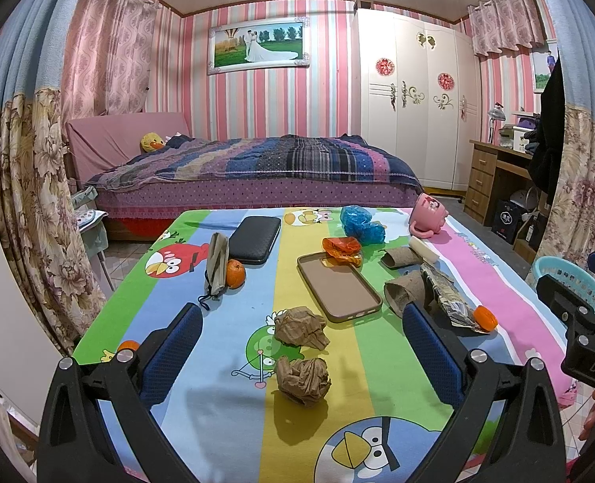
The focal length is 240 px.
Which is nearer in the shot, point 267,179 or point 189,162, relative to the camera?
point 267,179

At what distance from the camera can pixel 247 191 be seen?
48.56 inches

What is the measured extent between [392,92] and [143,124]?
261.9cm

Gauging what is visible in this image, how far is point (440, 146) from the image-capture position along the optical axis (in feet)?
7.502

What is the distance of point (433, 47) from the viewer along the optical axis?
1.767 meters

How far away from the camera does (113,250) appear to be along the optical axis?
139.2 centimetres

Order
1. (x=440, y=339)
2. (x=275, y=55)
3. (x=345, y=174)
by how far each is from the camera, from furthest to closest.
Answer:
(x=275, y=55) > (x=345, y=174) > (x=440, y=339)

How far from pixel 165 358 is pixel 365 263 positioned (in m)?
0.354

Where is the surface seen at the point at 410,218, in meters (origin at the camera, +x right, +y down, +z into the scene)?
(0.241, -0.048, 0.483)

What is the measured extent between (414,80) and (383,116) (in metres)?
0.593

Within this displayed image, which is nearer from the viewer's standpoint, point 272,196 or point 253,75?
point 272,196

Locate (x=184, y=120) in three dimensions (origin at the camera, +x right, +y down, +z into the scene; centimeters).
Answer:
(-154.4, -163.7, 280.4)

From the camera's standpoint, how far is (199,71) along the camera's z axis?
252.4 cm

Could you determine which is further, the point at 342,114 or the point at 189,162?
the point at 342,114

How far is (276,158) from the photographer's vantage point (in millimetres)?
1238

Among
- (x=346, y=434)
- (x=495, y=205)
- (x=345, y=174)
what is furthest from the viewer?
(x=495, y=205)

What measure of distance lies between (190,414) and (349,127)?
10.563 feet

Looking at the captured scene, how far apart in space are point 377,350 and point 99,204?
1.832 m

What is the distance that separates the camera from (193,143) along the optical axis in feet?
8.299

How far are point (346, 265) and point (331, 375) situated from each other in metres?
0.195

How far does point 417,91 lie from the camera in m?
2.051

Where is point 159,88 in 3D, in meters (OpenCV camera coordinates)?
(-1.697, -1.863, 2.208)

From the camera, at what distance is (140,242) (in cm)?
146.6
